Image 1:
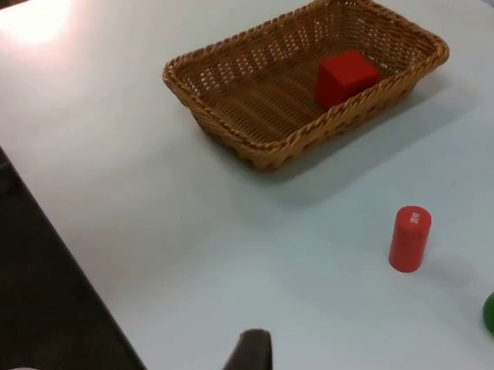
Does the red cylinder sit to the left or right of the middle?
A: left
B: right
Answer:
B
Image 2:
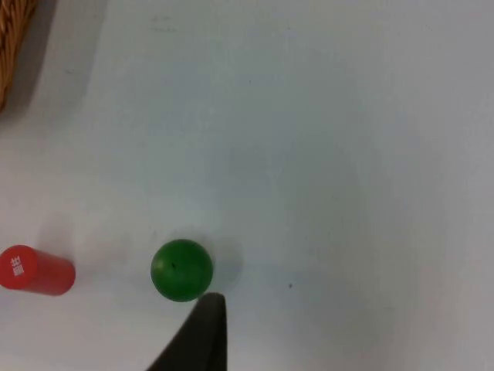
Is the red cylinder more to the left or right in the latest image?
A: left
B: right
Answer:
A
